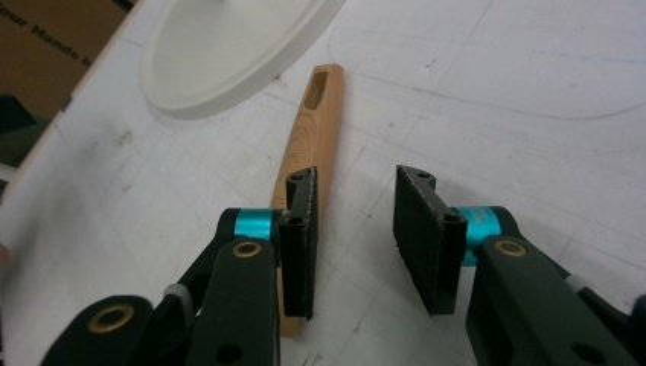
Tell me the distance from the camera to the wooden handle. Answer in meters. Answer: ~0.143m
